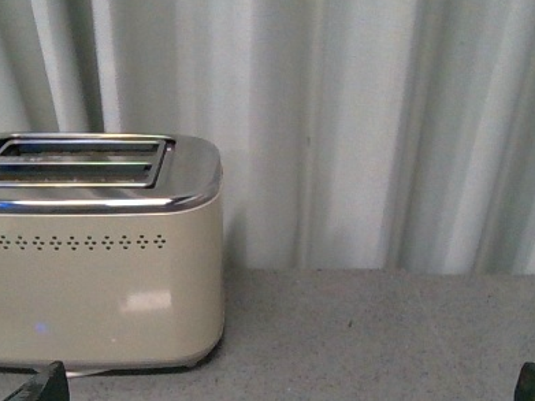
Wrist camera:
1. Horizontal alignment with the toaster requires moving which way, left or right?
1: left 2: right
1
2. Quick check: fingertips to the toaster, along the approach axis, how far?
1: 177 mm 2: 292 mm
2
